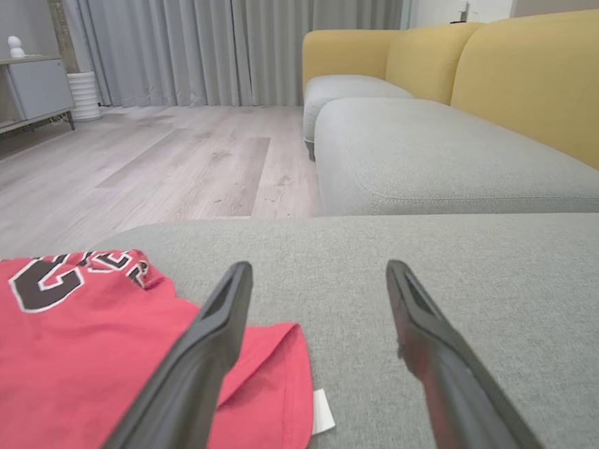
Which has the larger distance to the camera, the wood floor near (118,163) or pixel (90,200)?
The wood floor near (118,163).
